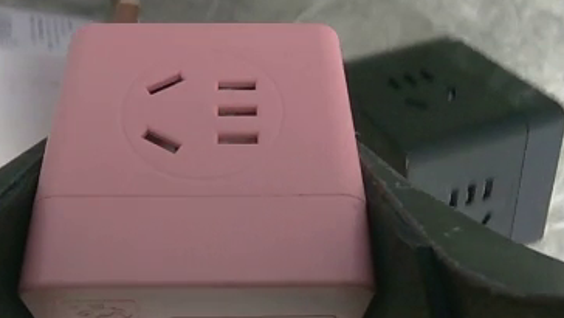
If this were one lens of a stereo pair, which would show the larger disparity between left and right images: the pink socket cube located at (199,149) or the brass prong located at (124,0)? the pink socket cube
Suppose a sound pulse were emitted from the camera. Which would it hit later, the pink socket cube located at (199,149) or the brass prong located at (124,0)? the brass prong
